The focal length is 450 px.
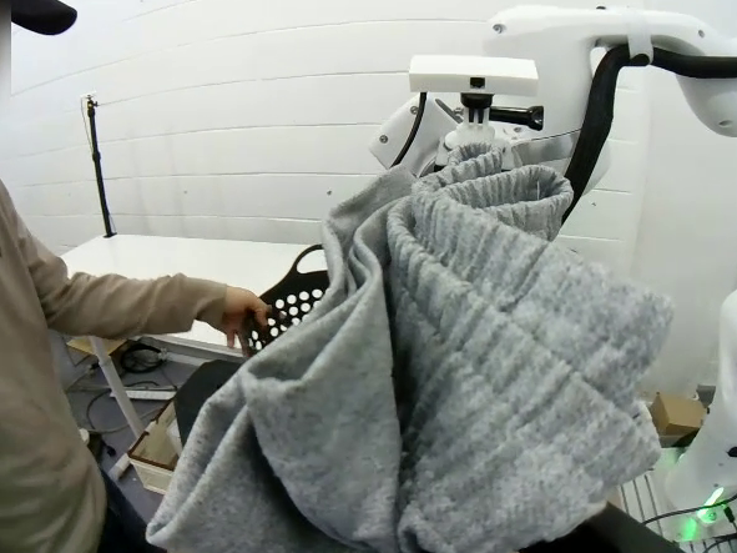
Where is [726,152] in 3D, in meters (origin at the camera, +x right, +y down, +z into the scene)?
(1.374, -0.482, 1.297)

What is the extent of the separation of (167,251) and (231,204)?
0.518m

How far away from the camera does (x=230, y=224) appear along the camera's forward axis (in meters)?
1.919

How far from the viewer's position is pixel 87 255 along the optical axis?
4.697 ft

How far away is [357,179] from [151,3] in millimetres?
1249

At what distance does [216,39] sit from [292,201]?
2.531ft

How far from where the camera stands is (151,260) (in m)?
1.359

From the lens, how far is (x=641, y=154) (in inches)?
54.81

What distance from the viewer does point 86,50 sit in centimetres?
171.1

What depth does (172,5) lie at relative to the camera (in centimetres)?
157.5

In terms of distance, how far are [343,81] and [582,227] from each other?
3.505 feet

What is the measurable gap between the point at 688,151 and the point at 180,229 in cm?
219.0

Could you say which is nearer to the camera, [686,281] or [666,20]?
[666,20]

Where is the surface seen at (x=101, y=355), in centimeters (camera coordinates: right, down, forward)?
(-110.3, 32.0, 162.1)

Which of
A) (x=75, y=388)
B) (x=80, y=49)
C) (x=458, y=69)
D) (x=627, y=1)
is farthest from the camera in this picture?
(x=75, y=388)

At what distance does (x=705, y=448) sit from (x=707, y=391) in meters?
1.562

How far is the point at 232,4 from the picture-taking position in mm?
1548

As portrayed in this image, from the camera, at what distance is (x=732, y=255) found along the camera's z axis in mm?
1431

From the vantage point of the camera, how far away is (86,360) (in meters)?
2.376

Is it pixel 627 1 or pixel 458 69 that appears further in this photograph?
pixel 627 1

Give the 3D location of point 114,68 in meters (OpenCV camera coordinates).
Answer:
(-1.200, -0.983, 1.731)

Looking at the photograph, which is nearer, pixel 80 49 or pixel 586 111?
pixel 586 111

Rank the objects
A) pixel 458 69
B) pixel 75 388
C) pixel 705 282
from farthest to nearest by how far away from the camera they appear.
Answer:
pixel 75 388
pixel 705 282
pixel 458 69
